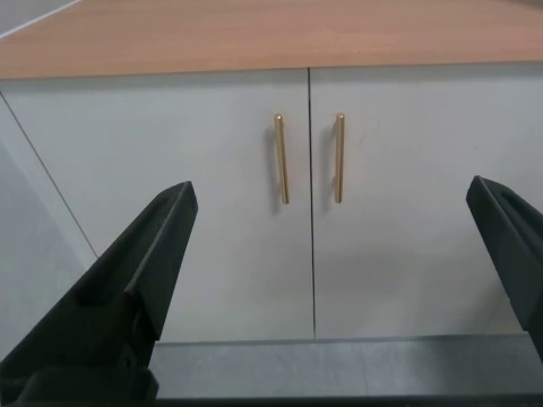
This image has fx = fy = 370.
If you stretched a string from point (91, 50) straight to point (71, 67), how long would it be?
1.2 in

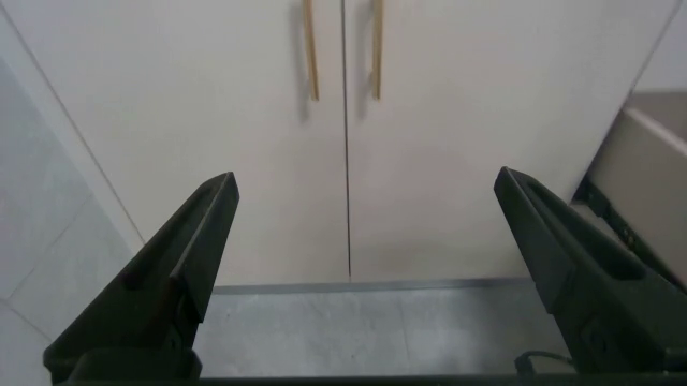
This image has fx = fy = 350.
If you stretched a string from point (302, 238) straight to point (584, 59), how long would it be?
19.8 in

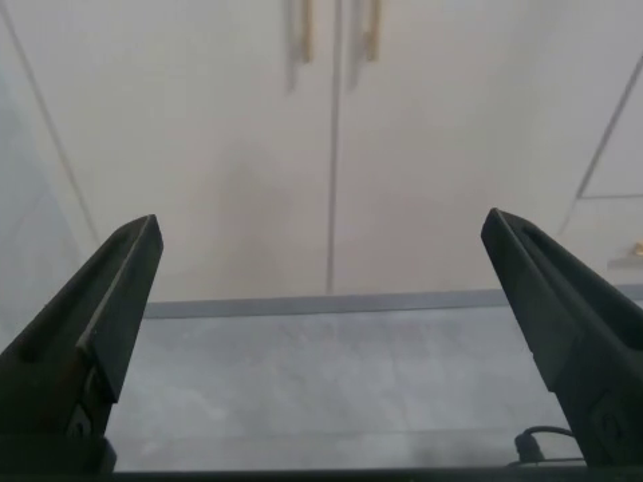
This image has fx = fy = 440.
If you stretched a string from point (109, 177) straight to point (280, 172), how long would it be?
9.9 in

